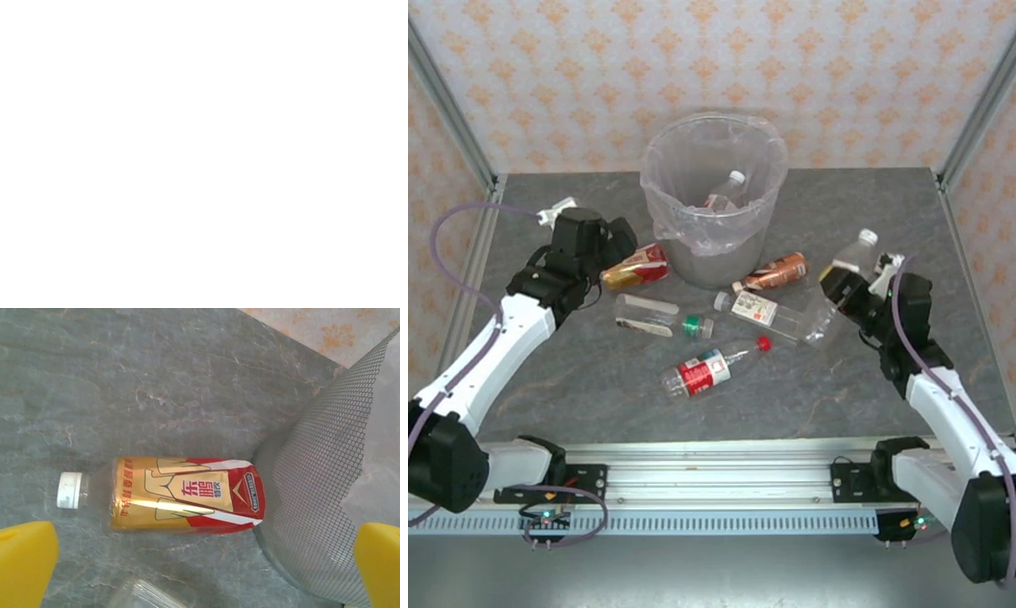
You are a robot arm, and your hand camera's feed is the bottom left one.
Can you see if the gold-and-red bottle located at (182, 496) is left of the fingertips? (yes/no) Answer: Yes
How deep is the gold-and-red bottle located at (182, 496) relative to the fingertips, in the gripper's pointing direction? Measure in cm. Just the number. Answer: 13.4
